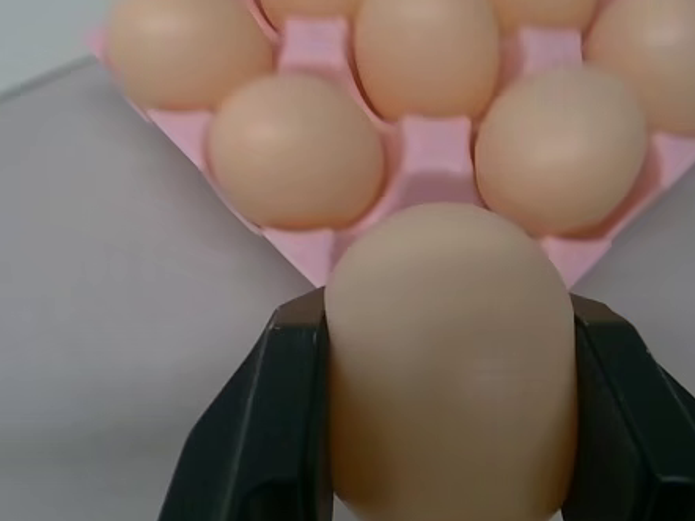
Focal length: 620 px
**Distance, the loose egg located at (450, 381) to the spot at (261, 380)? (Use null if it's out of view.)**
Roughly 22 millimetres

